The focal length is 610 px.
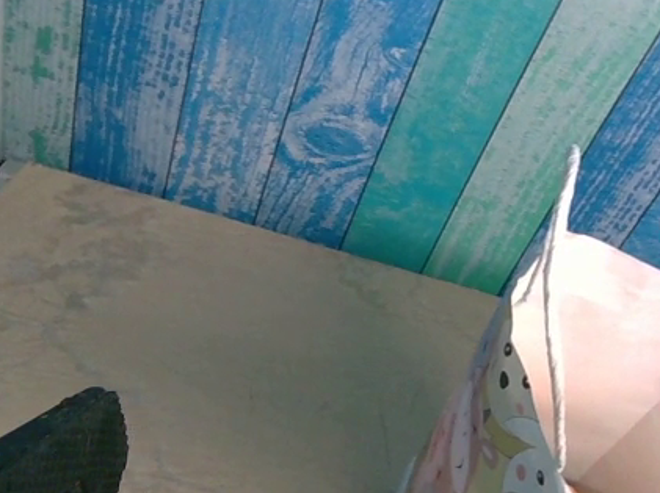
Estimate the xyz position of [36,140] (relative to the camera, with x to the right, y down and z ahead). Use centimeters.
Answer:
(-28.4, -10.5, 62.1)

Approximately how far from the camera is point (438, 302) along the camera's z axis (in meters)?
0.632

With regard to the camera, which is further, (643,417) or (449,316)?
(449,316)

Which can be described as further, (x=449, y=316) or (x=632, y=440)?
(x=449, y=316)

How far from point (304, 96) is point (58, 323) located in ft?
0.912

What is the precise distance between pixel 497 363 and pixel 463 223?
1.377ft

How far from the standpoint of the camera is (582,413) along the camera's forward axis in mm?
367

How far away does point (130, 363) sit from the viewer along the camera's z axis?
48.4cm

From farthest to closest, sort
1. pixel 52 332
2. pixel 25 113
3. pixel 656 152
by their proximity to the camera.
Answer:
1. pixel 25 113
2. pixel 656 152
3. pixel 52 332

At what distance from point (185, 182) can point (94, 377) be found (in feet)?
0.770

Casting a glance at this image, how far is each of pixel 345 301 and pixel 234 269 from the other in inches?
4.28

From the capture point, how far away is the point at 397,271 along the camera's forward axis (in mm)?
649

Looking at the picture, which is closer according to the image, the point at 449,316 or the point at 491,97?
the point at 491,97

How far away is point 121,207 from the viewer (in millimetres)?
604

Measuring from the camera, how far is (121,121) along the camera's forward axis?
23.64 inches

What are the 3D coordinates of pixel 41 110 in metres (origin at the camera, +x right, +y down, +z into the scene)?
(-0.272, -0.130, 0.601)

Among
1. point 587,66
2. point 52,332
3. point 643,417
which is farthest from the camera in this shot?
point 587,66

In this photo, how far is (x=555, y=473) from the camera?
18.6 cm

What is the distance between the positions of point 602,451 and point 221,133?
427 millimetres

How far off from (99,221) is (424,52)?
33.2 cm

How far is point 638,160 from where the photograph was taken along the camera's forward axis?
57.2 cm

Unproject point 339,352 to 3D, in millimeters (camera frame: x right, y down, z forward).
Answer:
(9, 93, 548)

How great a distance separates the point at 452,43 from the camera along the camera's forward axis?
20.54 inches
